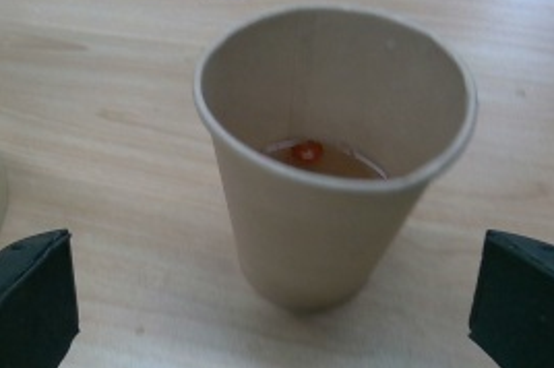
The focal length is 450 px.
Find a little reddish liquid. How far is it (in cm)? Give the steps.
Position in the image: (317, 156)
Edges: (270, 146), (382, 168)
Span in the image = √((382 − 270)² + (168 − 146)²) = 114 px
True span ≈ 4.2 cm
Depth = focal length × true span ÷ span in the image = 450 × 4.2 ÷ 114 = 16.6 cm
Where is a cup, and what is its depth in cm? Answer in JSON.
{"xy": [321, 73], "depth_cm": 15.4}
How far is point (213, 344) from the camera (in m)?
0.160
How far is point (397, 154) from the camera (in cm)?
15.4
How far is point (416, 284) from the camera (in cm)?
17.1
